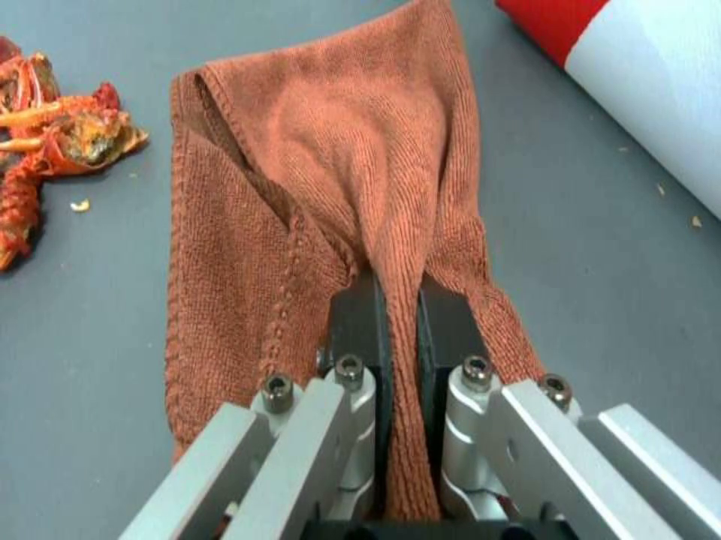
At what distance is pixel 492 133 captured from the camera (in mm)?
174

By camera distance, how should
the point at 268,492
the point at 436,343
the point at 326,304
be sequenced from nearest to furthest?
the point at 268,492 → the point at 436,343 → the point at 326,304

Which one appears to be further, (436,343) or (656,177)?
(656,177)

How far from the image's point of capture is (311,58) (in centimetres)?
17.6

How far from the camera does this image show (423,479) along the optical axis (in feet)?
0.311

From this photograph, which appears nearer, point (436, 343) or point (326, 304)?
point (436, 343)

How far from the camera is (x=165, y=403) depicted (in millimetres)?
114

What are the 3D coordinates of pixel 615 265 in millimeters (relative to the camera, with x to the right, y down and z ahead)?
(93, -1, 133)

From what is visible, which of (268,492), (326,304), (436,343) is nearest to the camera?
(268,492)

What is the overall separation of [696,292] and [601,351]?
4.1 cm

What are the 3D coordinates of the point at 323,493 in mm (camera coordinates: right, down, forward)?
(-7, 33, 71)

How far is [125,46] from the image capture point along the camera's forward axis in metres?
0.247

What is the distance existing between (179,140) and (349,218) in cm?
7.2

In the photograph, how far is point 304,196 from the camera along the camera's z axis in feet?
0.482

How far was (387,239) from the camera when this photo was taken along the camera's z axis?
0.412ft

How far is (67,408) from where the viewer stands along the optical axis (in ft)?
0.393

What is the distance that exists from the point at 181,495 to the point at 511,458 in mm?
63

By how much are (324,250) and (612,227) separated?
0.112 metres

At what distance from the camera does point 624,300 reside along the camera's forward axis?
0.412ft

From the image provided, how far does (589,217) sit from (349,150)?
0.098 meters

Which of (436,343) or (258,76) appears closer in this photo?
(436,343)

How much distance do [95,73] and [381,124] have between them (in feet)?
0.653

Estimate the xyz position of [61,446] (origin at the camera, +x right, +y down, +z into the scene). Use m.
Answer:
(-0.093, 0.041, 0.114)
